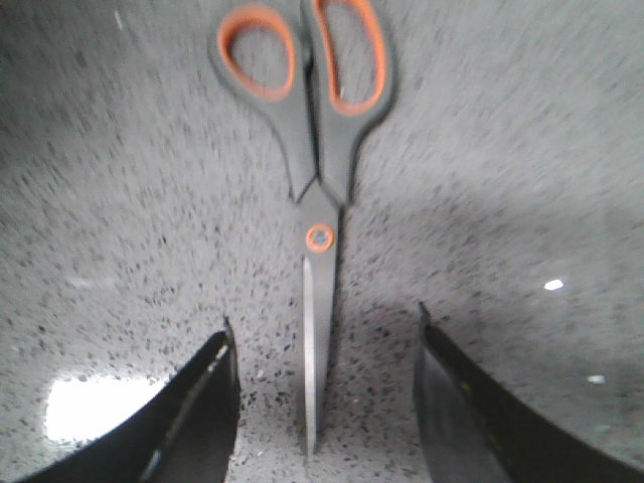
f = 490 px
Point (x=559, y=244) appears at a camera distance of 20.6 cm.
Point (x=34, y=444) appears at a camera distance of 18.2 cm.
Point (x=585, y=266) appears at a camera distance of 20.4 cm.
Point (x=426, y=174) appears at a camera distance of 21.0 cm.
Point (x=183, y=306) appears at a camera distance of 19.4 cm.
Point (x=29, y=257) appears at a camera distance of 19.6 cm.
